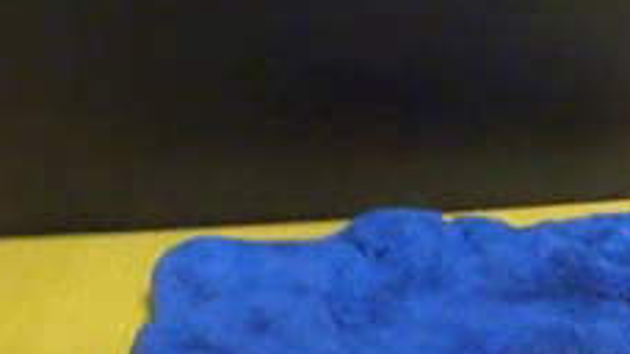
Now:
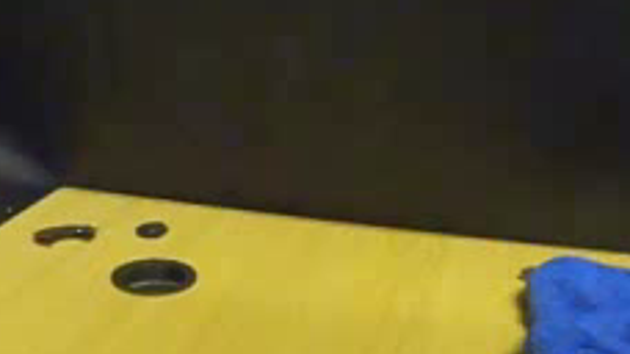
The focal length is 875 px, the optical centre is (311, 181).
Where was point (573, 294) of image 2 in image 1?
[195, 283]
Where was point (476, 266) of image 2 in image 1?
[104, 267]
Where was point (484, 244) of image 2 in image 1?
[121, 239]
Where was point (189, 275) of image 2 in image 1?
out of view
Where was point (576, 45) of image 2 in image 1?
out of view
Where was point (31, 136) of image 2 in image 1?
out of view
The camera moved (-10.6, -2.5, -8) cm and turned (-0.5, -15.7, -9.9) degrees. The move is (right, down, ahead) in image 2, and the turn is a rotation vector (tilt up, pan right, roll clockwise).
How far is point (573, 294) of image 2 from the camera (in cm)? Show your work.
In image 1: (195, 283)
Lens distortion: too large to triangulate
Depth by eye ≈ 50.6 cm
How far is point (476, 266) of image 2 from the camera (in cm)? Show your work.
In image 1: (104, 267)
Lens distortion: too large to triangulate
Depth by eye ≈ 58.7 cm
